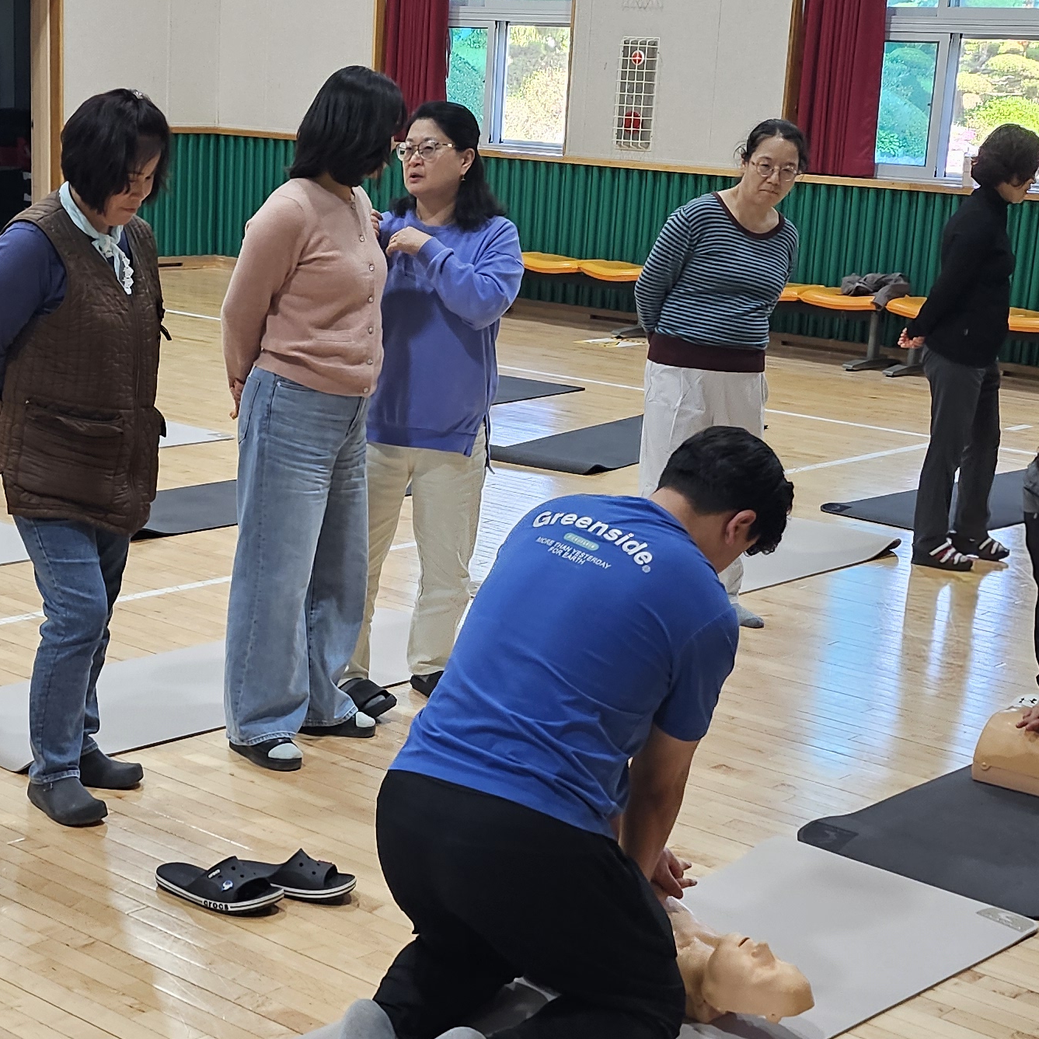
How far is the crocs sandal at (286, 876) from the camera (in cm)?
431.5
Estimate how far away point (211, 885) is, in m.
4.243
